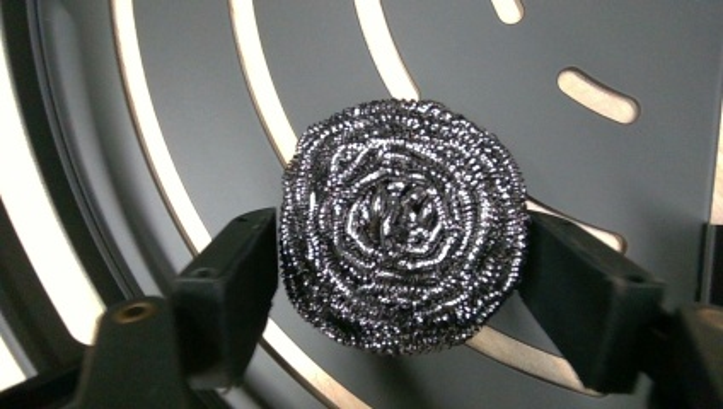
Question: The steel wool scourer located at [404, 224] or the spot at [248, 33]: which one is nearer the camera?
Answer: The steel wool scourer located at [404, 224].

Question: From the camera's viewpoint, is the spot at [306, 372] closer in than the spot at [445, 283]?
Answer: No.

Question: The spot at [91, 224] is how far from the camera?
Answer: 4.7 inches.

